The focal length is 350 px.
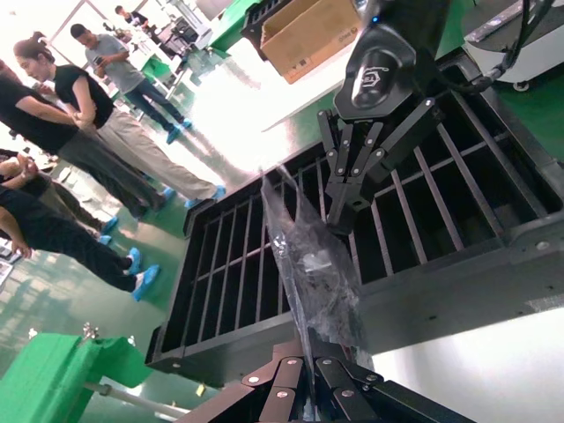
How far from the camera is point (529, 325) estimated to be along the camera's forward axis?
0.39 m

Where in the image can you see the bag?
(312, 273)

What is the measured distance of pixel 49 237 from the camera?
202.2 centimetres

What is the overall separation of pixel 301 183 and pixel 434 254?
0.817 ft

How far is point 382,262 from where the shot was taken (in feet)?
1.59

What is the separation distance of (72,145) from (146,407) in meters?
1.75

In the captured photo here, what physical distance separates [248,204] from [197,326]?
239 mm

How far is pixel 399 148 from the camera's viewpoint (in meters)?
0.27

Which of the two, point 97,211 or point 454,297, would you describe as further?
point 97,211

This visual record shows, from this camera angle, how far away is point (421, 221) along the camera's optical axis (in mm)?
479

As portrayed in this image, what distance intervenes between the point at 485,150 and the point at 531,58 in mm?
1246

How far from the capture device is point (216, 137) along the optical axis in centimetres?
347.8

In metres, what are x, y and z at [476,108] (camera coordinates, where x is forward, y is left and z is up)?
(0.466, -0.266, 0.137)

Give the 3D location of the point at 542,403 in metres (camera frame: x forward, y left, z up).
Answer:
(0.347, -0.265, -0.196)

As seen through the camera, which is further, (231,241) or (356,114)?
(231,241)

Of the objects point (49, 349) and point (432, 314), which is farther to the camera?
point (49, 349)

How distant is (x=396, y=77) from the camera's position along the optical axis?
0.881 feet

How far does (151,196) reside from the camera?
9.904 feet
